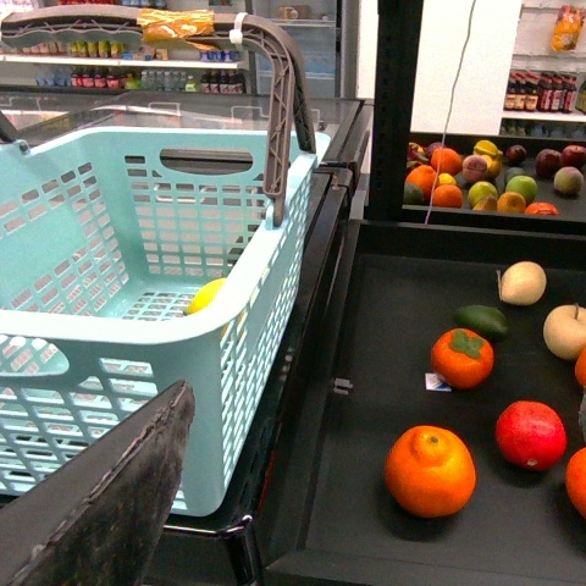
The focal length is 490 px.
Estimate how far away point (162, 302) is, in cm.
57.5
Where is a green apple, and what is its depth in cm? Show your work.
Pixel: (521, 183)
Edge pixels: (511, 179), (536, 195)
Size in pixels = √((536 - 511)² + (195 - 179)²) = 30 px
True size ≈ 8.1 cm
Distance from the camera = focal length · true size / size in pixels = 490 · 8.1 / 30 = 132.3 cm
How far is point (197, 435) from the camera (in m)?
0.278
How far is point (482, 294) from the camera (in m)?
0.916
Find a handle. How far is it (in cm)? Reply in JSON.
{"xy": [82, 21], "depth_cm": 32.1}
